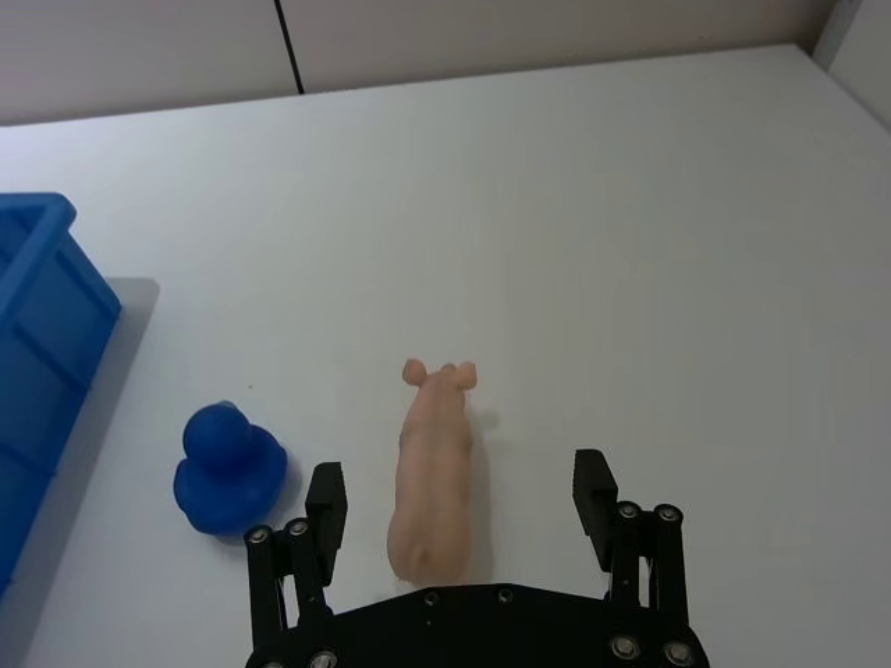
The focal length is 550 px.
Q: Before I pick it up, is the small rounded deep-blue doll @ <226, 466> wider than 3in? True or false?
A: False.
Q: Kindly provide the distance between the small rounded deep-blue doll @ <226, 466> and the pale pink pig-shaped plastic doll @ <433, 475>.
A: Roughly 3in.
